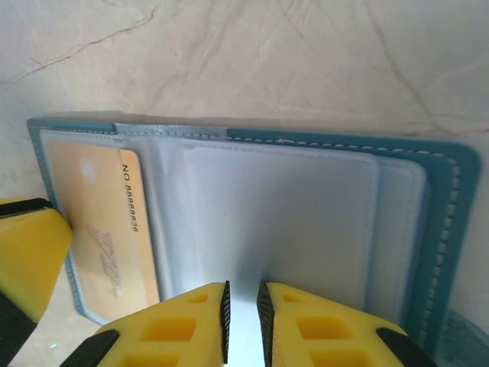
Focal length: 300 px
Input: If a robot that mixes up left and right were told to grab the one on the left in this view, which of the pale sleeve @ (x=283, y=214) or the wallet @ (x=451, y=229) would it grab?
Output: the wallet
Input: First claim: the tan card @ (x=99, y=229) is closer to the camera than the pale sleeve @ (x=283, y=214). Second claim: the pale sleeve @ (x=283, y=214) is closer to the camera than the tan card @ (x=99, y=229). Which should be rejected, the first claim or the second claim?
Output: the first claim
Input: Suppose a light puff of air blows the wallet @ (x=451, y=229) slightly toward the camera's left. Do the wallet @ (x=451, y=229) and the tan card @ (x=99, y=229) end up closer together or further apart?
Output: closer together
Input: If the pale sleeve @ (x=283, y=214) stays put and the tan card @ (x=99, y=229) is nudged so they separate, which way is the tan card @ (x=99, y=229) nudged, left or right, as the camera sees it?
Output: left
